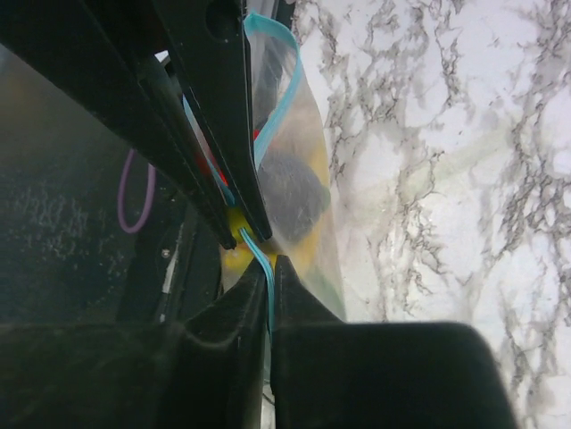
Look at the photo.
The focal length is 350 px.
Input: Do you think pixel x=99, y=51 or pixel x=422, y=268 is closer to the camera? Answer in JSON.
Output: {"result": "pixel x=99, y=51"}
Input: Would you say pixel x=489, y=271 sits under 30 cm away from the camera? Answer in JSON.
Output: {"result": false}
Input: Tell me the distance from the viewpoint to pixel x=0, y=255. (Unit: centimeters) Answer in JSON.
Output: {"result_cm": 49.8}
Input: How far away from the viewer does pixel x=497, y=195 sit, in centimeters? Answer in JSON.
Output: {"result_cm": 39.8}
Input: distance from camera to pixel x=426, y=80, in centimeters? Answer in JSON.
Output: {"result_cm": 45.1}
Input: Depth estimate for pixel x=436, y=219, please. (Unit: centimeters) Answer in JSON.
Output: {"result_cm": 40.3}
